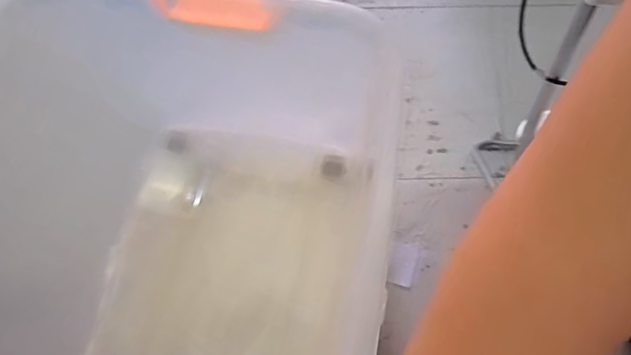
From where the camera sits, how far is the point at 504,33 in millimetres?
1127

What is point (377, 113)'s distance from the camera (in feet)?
3.664

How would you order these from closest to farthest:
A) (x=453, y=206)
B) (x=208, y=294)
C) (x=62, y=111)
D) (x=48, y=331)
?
(x=208, y=294)
(x=453, y=206)
(x=48, y=331)
(x=62, y=111)

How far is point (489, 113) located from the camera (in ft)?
3.663

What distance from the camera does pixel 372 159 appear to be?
1.094 meters

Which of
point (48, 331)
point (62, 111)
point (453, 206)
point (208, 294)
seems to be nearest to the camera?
point (208, 294)

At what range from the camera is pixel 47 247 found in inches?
50.43

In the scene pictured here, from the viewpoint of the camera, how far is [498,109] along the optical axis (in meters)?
1.114

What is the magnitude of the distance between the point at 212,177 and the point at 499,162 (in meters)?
0.661

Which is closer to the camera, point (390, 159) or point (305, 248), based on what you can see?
point (305, 248)

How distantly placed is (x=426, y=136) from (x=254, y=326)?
0.611m

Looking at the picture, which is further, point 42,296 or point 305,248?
point 42,296

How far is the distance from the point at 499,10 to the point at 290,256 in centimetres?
84.5

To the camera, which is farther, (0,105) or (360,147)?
(0,105)

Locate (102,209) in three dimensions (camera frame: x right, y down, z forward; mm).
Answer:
(-577, 85, 1358)

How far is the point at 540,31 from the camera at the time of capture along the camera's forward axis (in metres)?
1.198

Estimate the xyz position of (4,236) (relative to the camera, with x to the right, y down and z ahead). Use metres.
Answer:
(-0.755, 0.142, 1.241)

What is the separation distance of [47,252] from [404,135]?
956mm

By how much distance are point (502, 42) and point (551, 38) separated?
0.598ft

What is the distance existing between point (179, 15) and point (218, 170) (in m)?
0.314

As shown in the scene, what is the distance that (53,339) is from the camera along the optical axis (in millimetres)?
1222

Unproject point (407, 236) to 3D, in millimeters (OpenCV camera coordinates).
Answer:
(214, 132, 1054)

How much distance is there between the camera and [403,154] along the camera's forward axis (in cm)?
109.5
